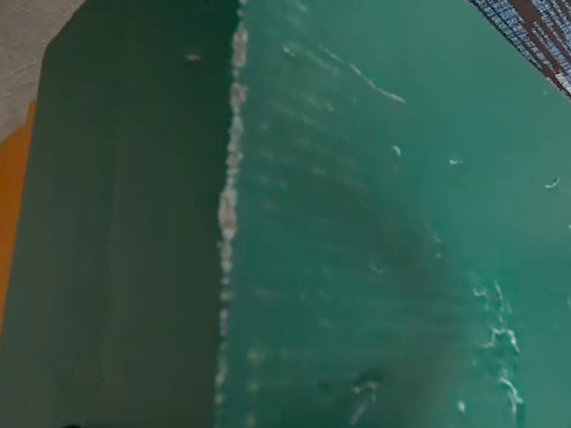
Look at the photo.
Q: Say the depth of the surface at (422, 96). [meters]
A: 0.117 meters
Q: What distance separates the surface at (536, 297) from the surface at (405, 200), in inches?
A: 2.8 inches
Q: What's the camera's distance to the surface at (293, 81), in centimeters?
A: 8.8 centimeters
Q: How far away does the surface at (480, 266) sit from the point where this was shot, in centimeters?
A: 12.5 centimeters
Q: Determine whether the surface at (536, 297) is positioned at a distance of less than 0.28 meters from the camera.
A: yes
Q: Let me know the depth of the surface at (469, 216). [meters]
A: 0.125 meters
